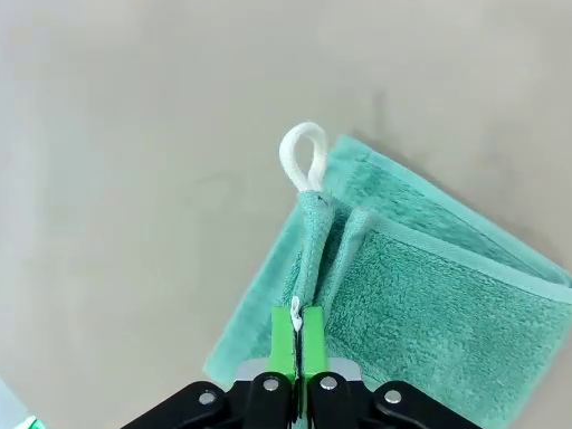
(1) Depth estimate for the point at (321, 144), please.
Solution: ~0.21 m
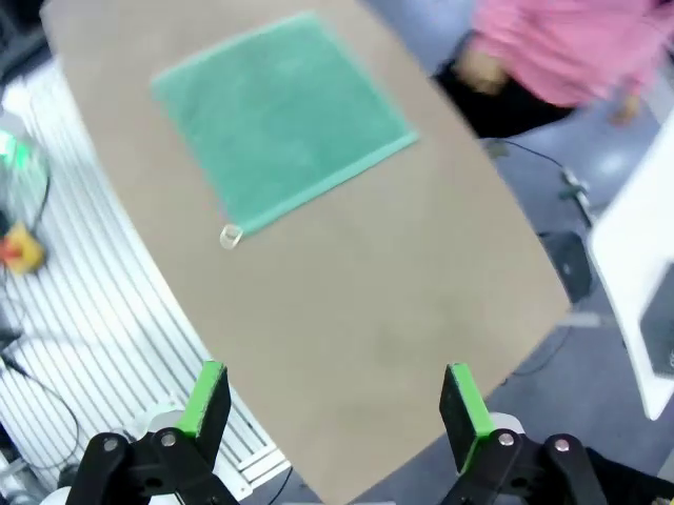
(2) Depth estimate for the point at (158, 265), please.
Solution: ~0.52 m
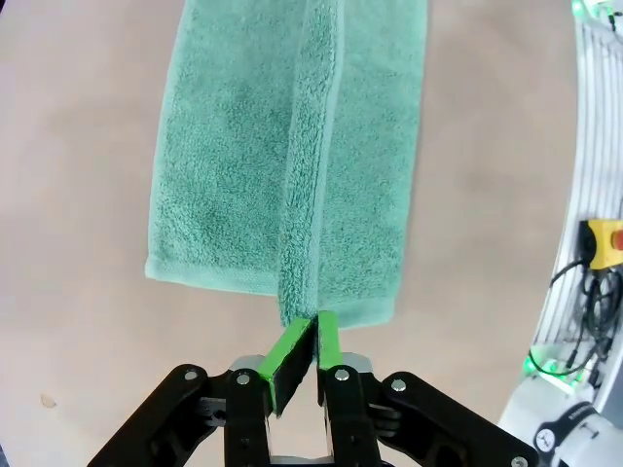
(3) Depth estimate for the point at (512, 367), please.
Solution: ~0.33 m
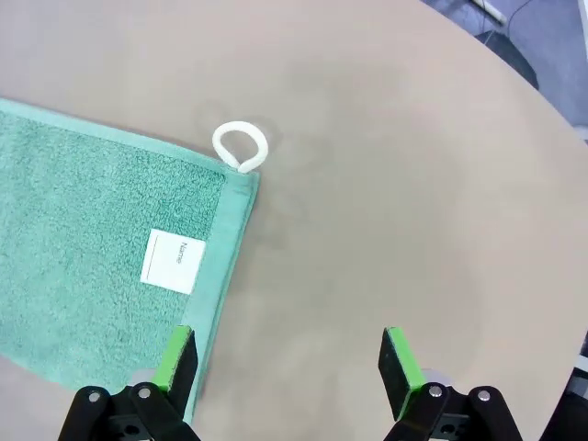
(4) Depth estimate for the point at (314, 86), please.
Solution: ~0.20 m
